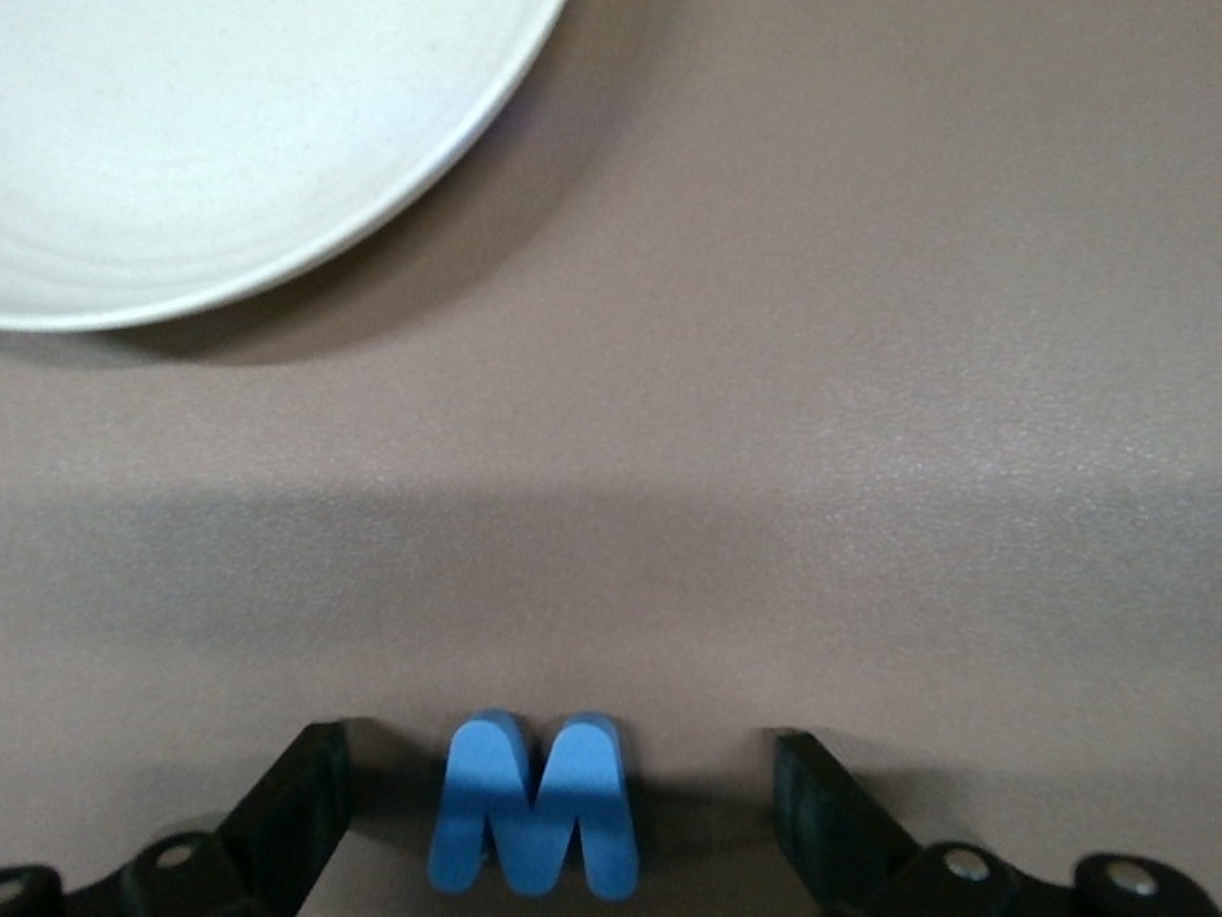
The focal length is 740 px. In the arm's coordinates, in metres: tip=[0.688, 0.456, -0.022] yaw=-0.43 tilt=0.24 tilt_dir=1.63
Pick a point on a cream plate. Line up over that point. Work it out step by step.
Cream plate: at (230, 153)
Going straight down, the gripper lands at: (566, 730)
Gap right in the picture ≈ -0.065 m
Gap up in the picture ≈ 0.123 m
Picture right, in the arm's axes = (cos(yaw), sin(yaw)) = (cos(-0.43), sin(-0.43)) = (0.909, -0.417)
Picture up, in the arm's axes = (-sin(yaw), cos(yaw)) = (0.417, 0.909)
Move = gap right * picture right + gap up * picture up = -0.065 * (0.909, -0.417) + 0.123 * (0.417, 0.909) = (-0.008, 0.139) m
Goal = tip + move = (0.688, 0.456) + (-0.008, 0.139) = (0.680, 0.595) m
Length of the move = sqrt((-0.008)^2 + 0.139^2) = 0.139 m
Lined up before the move (within 0.02 m)? 0.139 >= 0.02, so no
